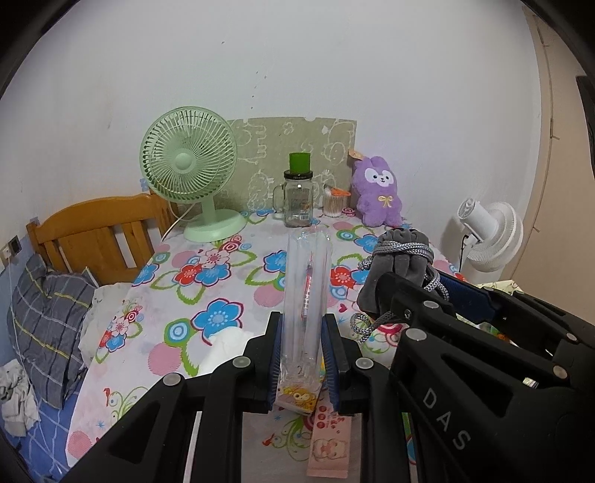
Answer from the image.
<question>Which would the camera see as farther away: the green fan near <189, 163> or the cotton-swab tub near <333, 202>? Answer in a sentence.</question>
<answer>Ranking the green fan near <189, 163> and the cotton-swab tub near <333, 202> by depth, the farther comes out as the cotton-swab tub.</answer>
<question>Looking at this photo, what's the depth of the flowered desk near <208, 297>? Answer in a sentence.</question>
<answer>In camera coordinates, the flowered desk near <208, 297> has a depth of 37.3 cm.</answer>
<question>Give the depth of the purple plush bunny near <379, 193> relative to the camera. Answer in a sentence.</question>
<answer>Measured from the camera, the purple plush bunny near <379, 193> is 58.2 cm away.</answer>
<question>Estimate the camera's range to the green lid near <300, 163>. Answer in a sentence.</question>
<answer>From the lens, the green lid near <300, 163> is about 51.7 cm away.</answer>
<question>Which of the pink packet near <331, 442> or the grey drawstring pouch near <399, 260> is the shorter distance from the camera? Answer in a sentence.</question>
<answer>Of the pink packet near <331, 442> and the grey drawstring pouch near <399, 260>, the lower depth value goes to the grey drawstring pouch.</answer>
<question>Let me check the distance from the cotton-swab tub near <333, 202> to the pink packet near <331, 442>. Answer in a sentence.</question>
<answer>The vector from the cotton-swab tub near <333, 202> to the pink packet near <331, 442> has a length of 57.7 cm.</answer>
